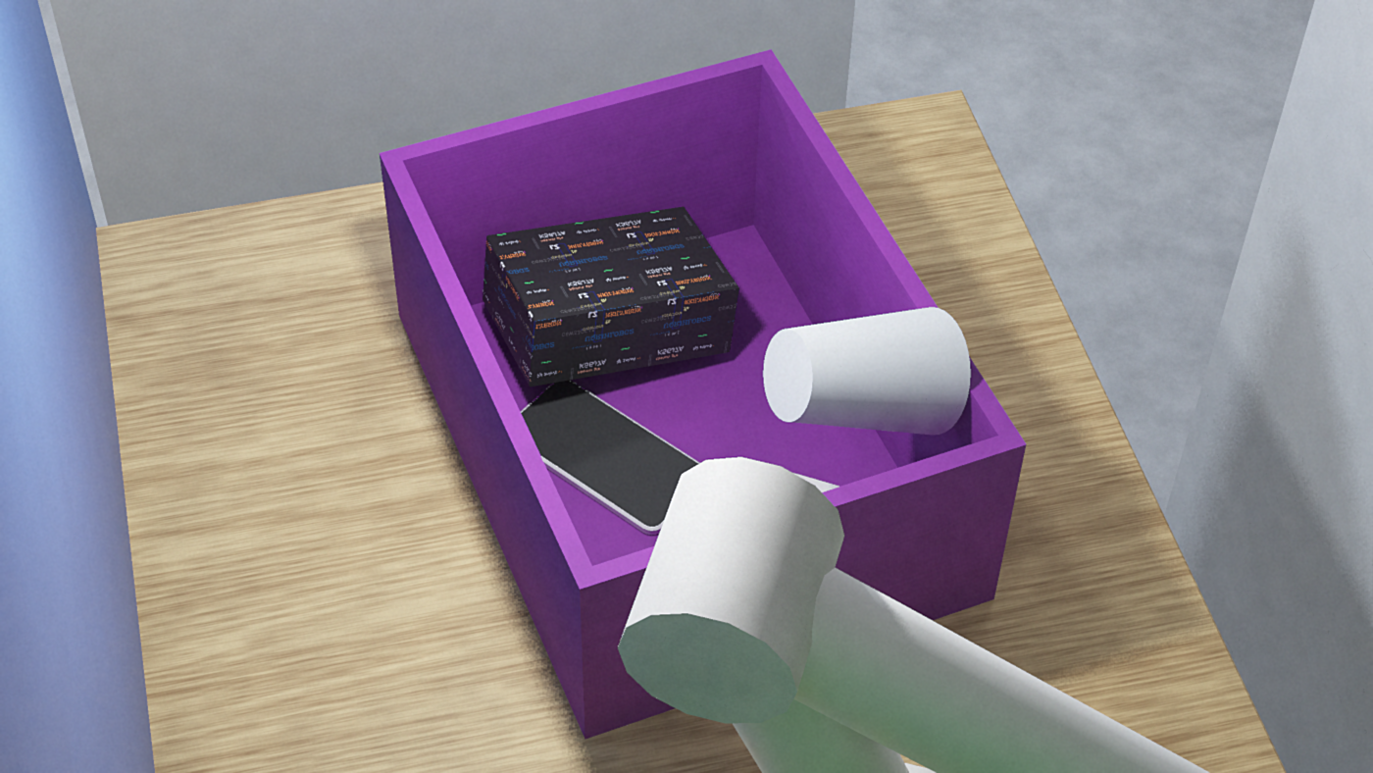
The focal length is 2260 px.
**Find the depth of the cup located at column 872, row 373.
a) 2.36 m
b) 1.42 m
c) 0.86 m**
b)

**Find the depth of the phone located at column 606, row 454.
a) 0.81 m
b) 1.62 m**
b)

**Find the depth of the box located at column 608, row 295.
a) 0.56 m
b) 1.61 m
c) 0.95 m**
b)

